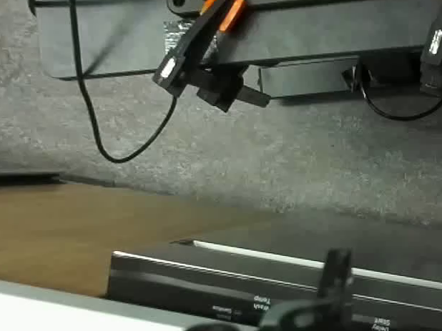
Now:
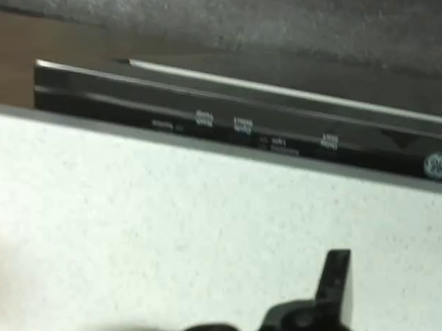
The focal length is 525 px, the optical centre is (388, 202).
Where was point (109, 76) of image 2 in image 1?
[176, 263]
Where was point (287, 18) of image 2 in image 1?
[332, 180]
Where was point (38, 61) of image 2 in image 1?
[114, 251]
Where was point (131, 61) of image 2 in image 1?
[194, 242]
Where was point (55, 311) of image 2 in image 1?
out of view
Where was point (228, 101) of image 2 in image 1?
[283, 284]
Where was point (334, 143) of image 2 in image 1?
[385, 327]
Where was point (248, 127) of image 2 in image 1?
hidden
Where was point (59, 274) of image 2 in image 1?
out of view
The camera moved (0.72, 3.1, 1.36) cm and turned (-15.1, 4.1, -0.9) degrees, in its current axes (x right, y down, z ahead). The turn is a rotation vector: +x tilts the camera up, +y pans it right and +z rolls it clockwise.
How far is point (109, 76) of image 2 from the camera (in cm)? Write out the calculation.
In image 1: (176, 263)
Lens distortion: small
Without the rotation = (176, 263) rotated by (15.1, -4.1, 0.9) degrees = (130, 120)
Parallax in y = 120 − 76 = 44 px
Pixels from centre = 120 − 202 = -82 px
Depth = (focal length × move down − pixels from centre × move ahead) ÷ parallax = (525 × 3.1 − (-82) × 1.36) ÷ 44 = (1627.5 − (-111.52)) ÷ 44 = 1739.02 ÷ 44 = 39.5 cm
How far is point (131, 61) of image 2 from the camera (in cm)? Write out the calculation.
In image 1: (194, 242)
Lens distortion: small
Without the rotation = (194, 242) rotated by (15.1, -4.1, 0.9) degrees = (147, 98)
Parallax in y = 98 − 61 = 37 px
Pixels from centre = 98 − 202 = -104 px
Depth = (focal length × move down − pixels from centre × move ahead) ÷ parallax = (525 × 3.1 − (-104) × 1.36) ÷ 37 = (1627.5 − (-141.44)) ÷ 37 = 1768.94 ÷ 37 = 47.8 cm
